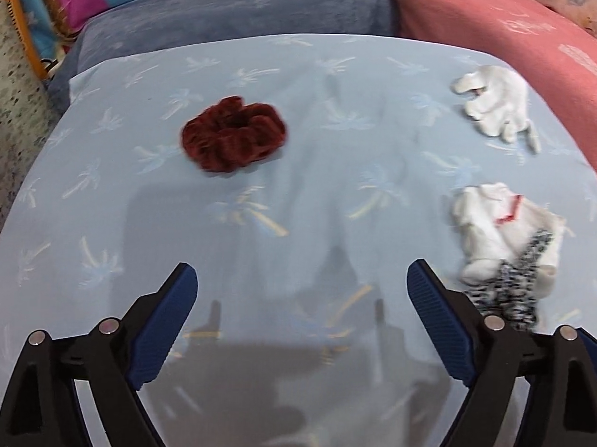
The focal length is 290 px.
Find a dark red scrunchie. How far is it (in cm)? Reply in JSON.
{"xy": [231, 135], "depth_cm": 19.9}
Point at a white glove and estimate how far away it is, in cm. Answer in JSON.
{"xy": [498, 109], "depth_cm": 24.8}
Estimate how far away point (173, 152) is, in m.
0.229
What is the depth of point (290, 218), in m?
0.190
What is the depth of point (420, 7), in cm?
51.0
